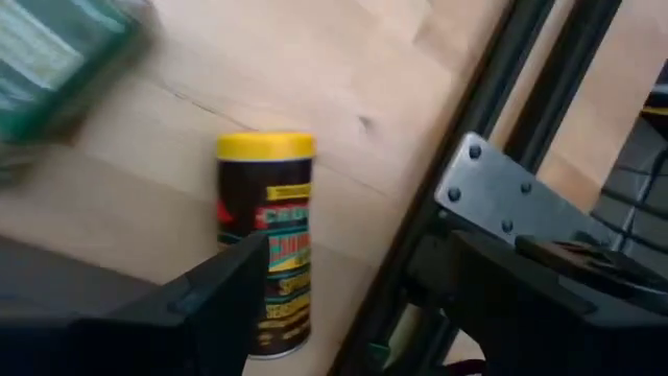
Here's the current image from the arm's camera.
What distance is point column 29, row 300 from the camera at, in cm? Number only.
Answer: 17.4
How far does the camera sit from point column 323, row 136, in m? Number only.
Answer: 0.209
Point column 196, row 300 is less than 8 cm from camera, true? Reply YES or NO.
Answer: YES.
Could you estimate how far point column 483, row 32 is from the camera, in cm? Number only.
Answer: 23.2
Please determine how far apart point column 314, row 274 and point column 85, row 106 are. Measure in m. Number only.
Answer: 0.157
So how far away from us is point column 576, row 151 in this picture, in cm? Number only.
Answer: 26.5
